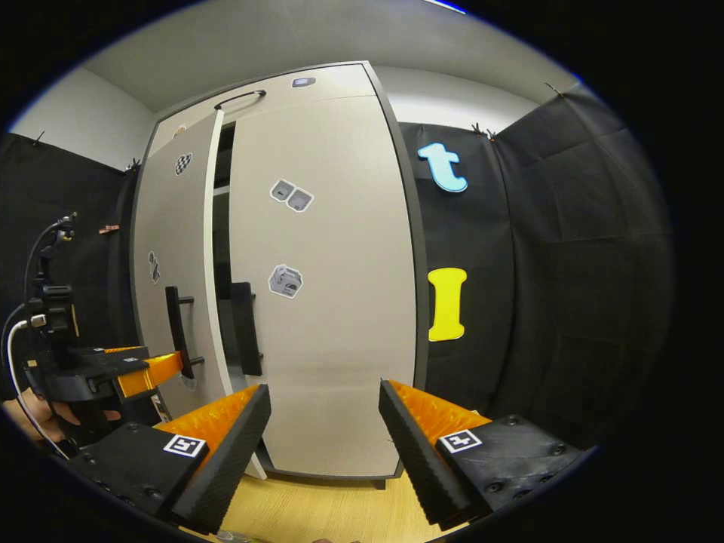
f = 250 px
Q: Is point (365, 236) at a shallower depth than point (516, 189)?
[1] No
[2] Yes
A: 2
Q: Is point (417, 142) at a shallower depth than point (234, 136)?
[1] No
[2] Yes
A: 1
Q: Checking: how far is point (350, 350) from my camera right now?
[1] 29.7 centimeters
[2] 49.6 centimeters
A: 1
Q: i need the depth for point (283, 363)
[1] 29.4 centimeters
[2] 13.4 centimeters
A: 1
Q: How much distance separates the camera from point (271, 302)?
[1] 29.4 centimeters
[2] 93.3 centimeters
[3] 52.4 centimeters
A: 1
Q: Point (234, 136) from point (516, 189), distance?
[1] 64.6 centimeters
[2] 116.2 centimeters
A: 2
Q: Calculate the distance from point (350, 350) to point (283, 363).
[1] 5.6 centimeters
[2] 9.5 centimeters
A: 2
